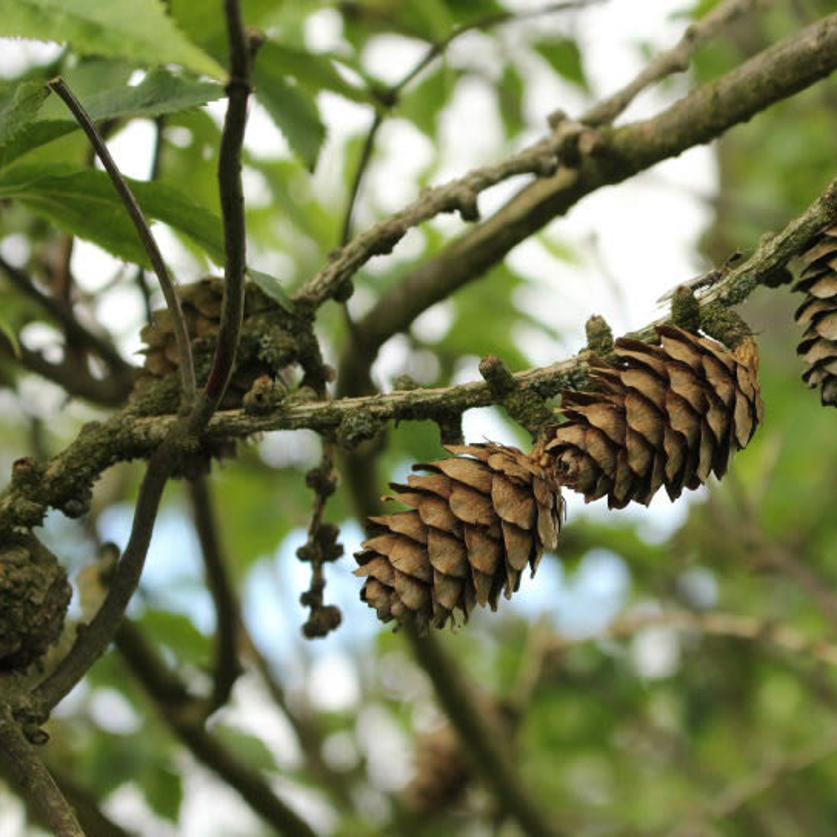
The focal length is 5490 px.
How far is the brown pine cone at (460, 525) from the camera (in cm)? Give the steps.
Edge pixels: (361, 544), (557, 544)
Real size ≈ 2.9 cm
Size in pixels = 557 − 361 = 196 px
Depth = focal length × real size ÷ size in pixels = 5490 × 2.9 ÷ 196 = 81.2 cm
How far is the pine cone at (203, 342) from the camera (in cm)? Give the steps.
Edge pixels: (141, 374), (276, 374)
Real size ≈ 2.1 cm
Size in pixels = 276 − 141 = 135 px
Depth = focal length × real size ÷ size in pixels = 5490 × 2.1 ÷ 135 = 85.4 cm
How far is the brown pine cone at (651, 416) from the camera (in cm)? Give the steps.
Edge pixels: (549, 430), (757, 430)
Real size ≈ 3.1 cm
Size in pixels = 757 − 549 = 208 px
Depth = focal length × real size ÷ size in pixels = 5490 × 3.1 ÷ 208 = 81.8 cm
